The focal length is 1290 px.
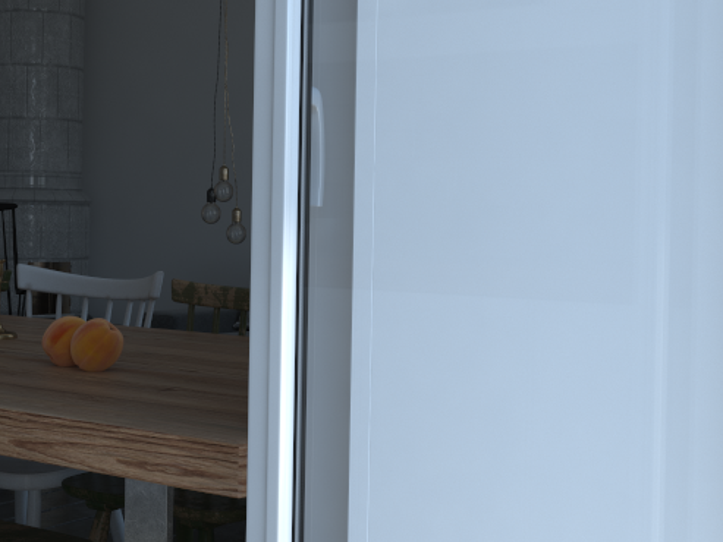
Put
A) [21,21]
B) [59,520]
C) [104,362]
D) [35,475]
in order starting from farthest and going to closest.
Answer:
[21,21], [59,520], [35,475], [104,362]

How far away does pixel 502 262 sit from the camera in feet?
55.8

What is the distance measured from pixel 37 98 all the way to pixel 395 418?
9821 mm

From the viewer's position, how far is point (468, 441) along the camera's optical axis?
1665cm

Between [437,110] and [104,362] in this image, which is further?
[437,110]

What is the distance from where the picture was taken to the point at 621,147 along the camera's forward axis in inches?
675

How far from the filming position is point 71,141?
7539 mm

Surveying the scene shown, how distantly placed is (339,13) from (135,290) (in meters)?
13.9

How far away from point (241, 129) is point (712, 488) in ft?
37.1

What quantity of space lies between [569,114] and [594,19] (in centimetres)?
127

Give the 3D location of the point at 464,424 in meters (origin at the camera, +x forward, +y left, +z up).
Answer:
(16.68, -1.28, -1.93)

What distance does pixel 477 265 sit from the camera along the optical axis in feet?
55.6

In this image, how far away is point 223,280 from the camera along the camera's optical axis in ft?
24.2

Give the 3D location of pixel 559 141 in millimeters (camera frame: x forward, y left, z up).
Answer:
(17087, -2549, 1694)

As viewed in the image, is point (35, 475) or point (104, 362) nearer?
point (104, 362)

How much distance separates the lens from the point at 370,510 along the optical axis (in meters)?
16.2

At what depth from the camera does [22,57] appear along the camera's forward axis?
7349mm

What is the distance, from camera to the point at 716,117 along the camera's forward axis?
1711 centimetres

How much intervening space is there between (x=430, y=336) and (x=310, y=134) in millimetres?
3009

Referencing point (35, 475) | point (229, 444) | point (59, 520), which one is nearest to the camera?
point (229, 444)

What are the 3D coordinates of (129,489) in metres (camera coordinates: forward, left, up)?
(1.88, 0.34, -0.32)

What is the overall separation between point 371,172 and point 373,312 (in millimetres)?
1805

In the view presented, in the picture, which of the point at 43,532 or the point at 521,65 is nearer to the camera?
the point at 43,532
